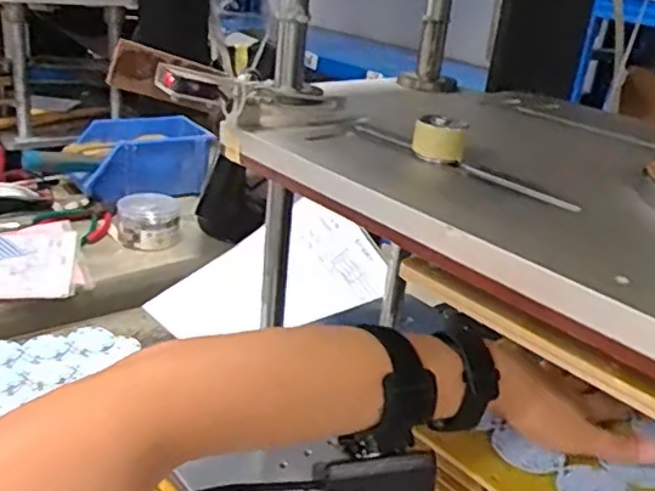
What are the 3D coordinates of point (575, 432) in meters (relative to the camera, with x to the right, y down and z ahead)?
(0.159, 0.119, 0.436)

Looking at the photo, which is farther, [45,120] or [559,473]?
[45,120]

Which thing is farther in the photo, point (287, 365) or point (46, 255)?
point (46, 255)

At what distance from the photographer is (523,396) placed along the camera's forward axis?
42.3cm

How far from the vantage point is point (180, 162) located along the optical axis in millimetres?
1270

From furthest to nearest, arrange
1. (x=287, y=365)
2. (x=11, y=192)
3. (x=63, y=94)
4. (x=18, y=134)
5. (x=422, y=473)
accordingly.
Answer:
(x=63, y=94), (x=18, y=134), (x=11, y=192), (x=422, y=473), (x=287, y=365)

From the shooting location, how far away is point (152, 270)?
1024mm

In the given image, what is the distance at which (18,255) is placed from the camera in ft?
3.172

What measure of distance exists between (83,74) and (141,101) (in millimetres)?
234

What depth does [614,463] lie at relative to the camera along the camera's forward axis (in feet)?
1.469

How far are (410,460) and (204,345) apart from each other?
14.6 cm

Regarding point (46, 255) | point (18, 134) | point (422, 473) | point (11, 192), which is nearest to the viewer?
point (422, 473)

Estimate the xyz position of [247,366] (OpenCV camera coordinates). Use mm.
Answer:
(-41, 62, 350)

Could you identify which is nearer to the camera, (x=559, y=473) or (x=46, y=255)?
(x=559, y=473)

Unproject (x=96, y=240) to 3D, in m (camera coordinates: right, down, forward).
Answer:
(-0.369, -0.009, 1.080)

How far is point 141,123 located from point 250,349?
1054mm

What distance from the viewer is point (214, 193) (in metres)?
1.044

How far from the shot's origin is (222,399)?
1.095ft

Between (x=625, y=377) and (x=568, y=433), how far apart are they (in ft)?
0.344

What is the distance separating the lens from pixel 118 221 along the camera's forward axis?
1.099m

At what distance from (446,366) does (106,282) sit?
703mm

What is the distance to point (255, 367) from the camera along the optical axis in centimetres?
35.2

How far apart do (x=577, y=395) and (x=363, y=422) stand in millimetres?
206
